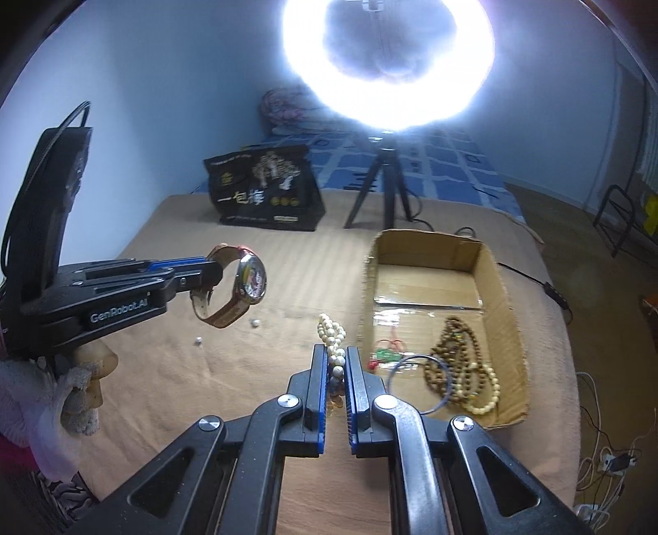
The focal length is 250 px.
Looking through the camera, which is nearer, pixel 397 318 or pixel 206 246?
pixel 397 318

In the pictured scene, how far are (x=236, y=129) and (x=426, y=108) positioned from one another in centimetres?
91.2

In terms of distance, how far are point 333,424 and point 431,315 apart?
0.605ft

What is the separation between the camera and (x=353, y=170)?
67.9 cm

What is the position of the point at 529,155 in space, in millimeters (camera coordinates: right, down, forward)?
(1310, -864, 1116)

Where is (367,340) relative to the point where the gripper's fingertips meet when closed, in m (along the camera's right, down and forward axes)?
(0.038, 0.023, 0.141)

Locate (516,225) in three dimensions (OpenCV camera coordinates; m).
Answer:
(0.424, -0.138, 0.453)

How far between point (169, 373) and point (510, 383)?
428 millimetres

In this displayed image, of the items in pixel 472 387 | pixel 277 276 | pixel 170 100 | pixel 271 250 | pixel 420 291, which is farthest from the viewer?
pixel 170 100

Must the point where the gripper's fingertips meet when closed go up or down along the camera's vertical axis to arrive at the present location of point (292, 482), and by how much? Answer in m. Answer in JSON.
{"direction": "down", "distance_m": 0.163}

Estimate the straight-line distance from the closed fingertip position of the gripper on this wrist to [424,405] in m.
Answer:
0.171

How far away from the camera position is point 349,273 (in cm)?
38.6

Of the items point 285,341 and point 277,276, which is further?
point 277,276

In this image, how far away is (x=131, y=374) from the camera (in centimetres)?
28.2

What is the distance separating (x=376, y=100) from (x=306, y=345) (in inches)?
13.13

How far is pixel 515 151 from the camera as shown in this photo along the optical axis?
1.144 m

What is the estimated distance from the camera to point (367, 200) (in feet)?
1.723

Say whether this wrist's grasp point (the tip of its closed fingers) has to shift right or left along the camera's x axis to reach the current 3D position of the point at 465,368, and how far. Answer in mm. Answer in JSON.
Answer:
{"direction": "right", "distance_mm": 148}

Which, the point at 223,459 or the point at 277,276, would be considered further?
the point at 277,276

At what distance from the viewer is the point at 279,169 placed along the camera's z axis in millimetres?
413

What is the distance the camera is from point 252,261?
0.513 feet

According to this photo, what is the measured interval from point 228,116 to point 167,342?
0.907 metres

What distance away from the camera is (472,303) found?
1.049 feet

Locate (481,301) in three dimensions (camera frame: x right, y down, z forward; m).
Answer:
(0.214, 0.023, 0.315)

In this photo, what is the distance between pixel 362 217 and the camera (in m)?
0.486

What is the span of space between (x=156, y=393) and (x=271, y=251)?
0.305m

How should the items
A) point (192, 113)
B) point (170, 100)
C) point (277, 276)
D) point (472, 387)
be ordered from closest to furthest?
point (472, 387)
point (277, 276)
point (170, 100)
point (192, 113)
